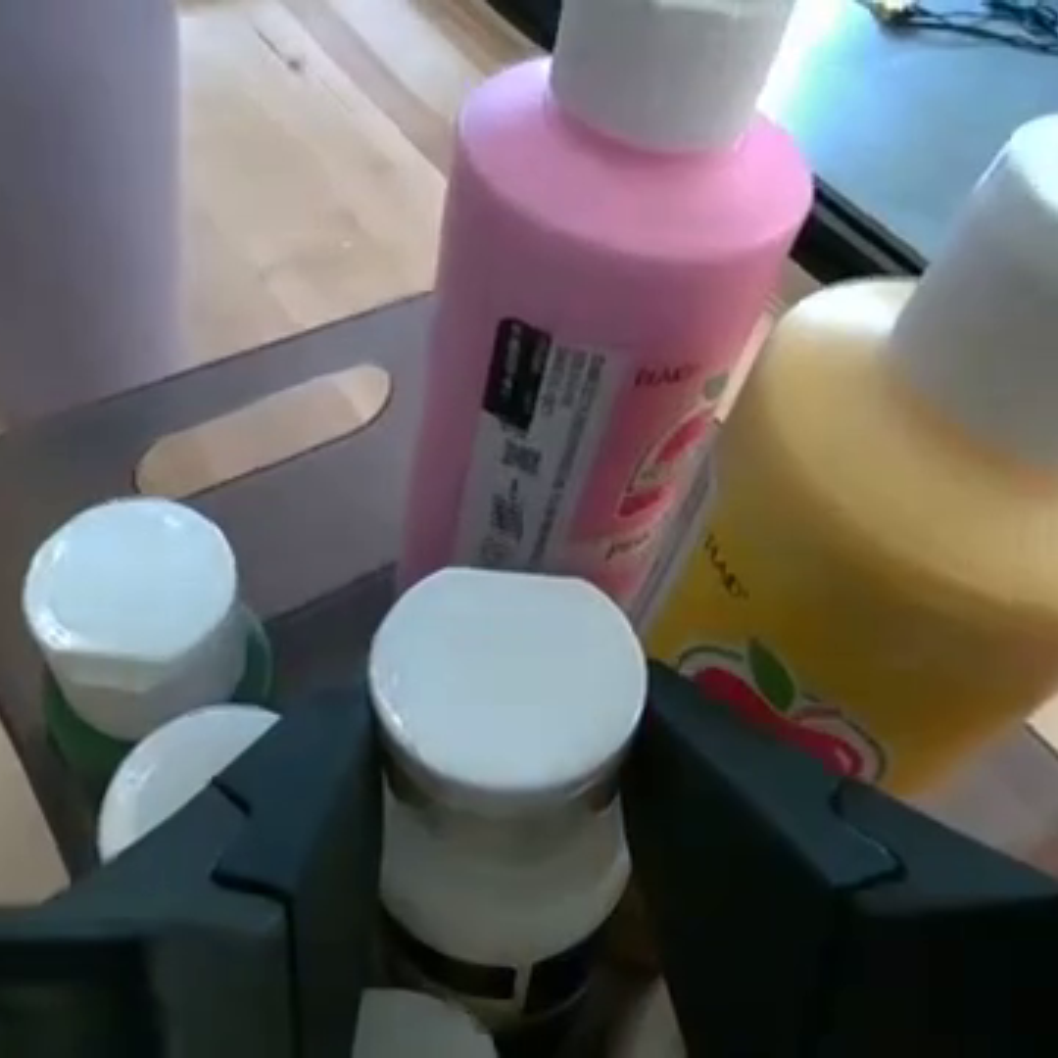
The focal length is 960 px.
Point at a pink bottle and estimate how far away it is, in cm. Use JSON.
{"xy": [630, 186], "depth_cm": 11.6}
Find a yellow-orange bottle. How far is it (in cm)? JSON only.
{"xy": [965, 504], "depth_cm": 8.7}
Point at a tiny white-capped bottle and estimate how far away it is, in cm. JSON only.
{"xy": [506, 674], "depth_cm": 9.0}
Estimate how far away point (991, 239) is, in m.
0.078
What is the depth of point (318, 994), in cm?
6.6
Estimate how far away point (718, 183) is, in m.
0.117
